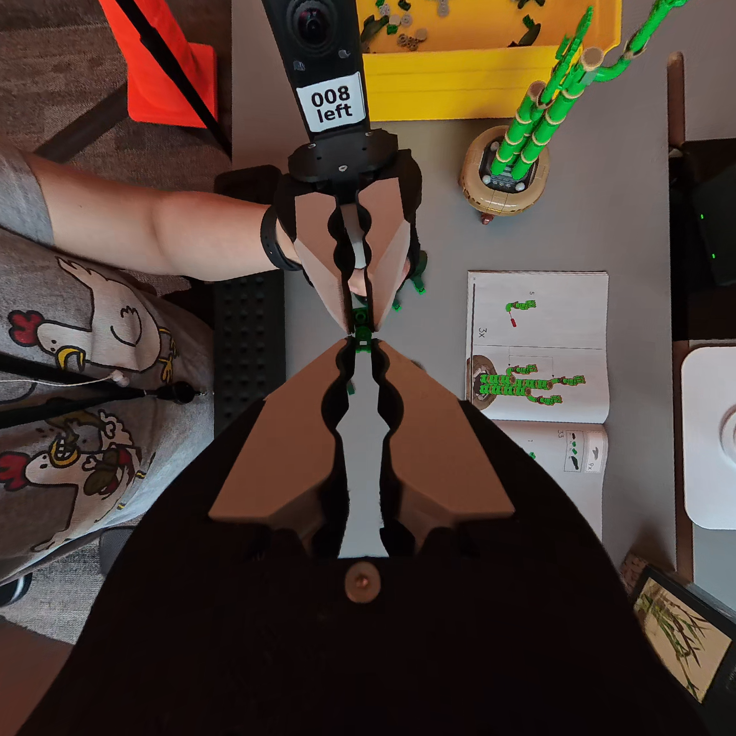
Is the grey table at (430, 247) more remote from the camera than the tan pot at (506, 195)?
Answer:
yes
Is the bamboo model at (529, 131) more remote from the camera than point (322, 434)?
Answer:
yes
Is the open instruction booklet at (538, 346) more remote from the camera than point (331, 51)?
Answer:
yes
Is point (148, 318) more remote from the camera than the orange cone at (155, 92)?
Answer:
no
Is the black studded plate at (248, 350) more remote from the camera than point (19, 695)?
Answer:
yes
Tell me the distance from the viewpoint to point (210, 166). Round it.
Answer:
1.18 metres
